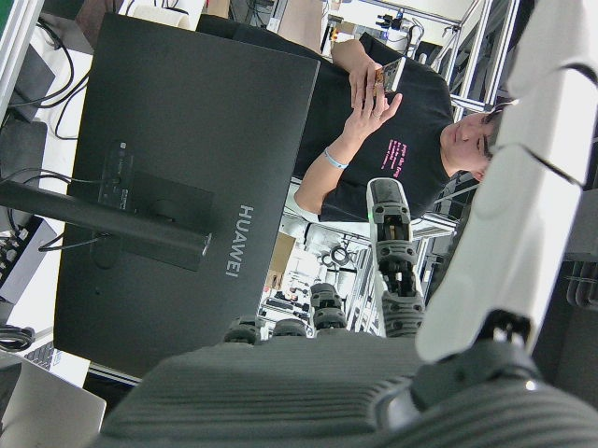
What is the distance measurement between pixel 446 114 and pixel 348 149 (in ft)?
1.26

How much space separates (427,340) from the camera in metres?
0.08

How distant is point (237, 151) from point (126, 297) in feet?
0.92

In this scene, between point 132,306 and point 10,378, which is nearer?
point 132,306

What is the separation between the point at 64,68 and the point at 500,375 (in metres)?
0.78

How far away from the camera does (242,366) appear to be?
87 mm

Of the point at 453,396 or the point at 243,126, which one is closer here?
the point at 453,396

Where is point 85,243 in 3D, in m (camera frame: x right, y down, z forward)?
(-0.300, 0.023, 0.605)

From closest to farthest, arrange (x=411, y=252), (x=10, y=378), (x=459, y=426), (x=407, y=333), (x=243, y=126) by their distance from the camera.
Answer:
1. (x=459, y=426)
2. (x=407, y=333)
3. (x=411, y=252)
4. (x=243, y=126)
5. (x=10, y=378)

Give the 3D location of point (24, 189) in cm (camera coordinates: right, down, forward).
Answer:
(-35.2, -4.7, 55.1)

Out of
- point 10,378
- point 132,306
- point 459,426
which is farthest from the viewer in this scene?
point 10,378

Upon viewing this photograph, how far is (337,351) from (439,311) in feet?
0.09

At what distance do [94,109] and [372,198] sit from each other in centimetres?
54.1

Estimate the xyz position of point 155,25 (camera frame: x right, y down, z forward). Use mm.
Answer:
(-199, -278, 595)

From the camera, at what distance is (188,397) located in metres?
0.08

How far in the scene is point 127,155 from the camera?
2.032 feet

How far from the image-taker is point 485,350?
6.7 cm

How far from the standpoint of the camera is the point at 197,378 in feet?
0.27

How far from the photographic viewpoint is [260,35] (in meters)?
1.18

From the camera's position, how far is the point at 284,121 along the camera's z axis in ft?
1.94

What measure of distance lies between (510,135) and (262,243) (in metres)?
0.56

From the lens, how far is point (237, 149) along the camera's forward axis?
1.964 feet

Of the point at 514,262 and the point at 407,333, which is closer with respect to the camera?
the point at 514,262
